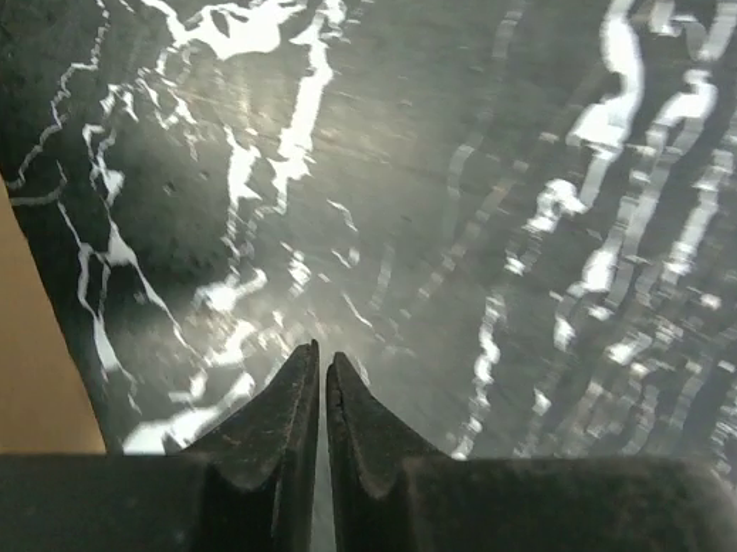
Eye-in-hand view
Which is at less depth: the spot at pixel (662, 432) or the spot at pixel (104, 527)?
The spot at pixel (104, 527)
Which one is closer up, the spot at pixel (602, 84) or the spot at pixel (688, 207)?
The spot at pixel (602, 84)
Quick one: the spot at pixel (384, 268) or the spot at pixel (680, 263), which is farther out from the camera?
The spot at pixel (680, 263)
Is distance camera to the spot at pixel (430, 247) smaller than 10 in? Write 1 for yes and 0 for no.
1
